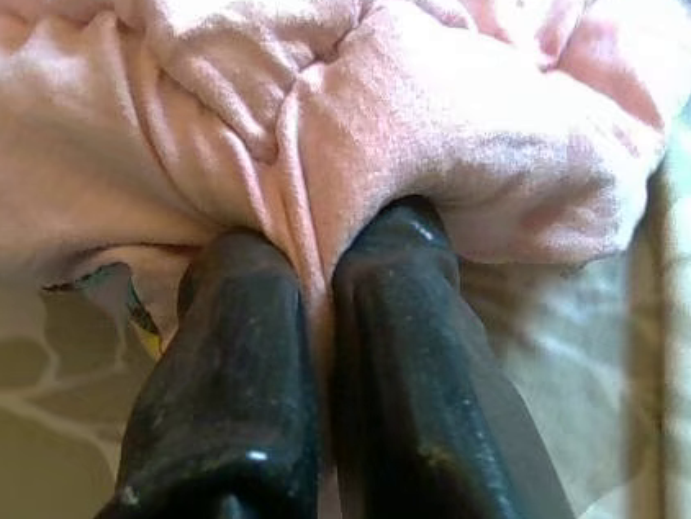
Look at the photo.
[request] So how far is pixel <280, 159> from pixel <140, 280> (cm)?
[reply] 3.1
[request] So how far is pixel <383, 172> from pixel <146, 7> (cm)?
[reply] 4.3
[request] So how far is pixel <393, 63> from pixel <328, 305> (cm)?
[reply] 3.8
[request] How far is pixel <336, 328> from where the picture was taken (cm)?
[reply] 7.4
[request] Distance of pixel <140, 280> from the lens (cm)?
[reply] 9.8
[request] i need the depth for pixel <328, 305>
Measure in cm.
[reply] 7.6
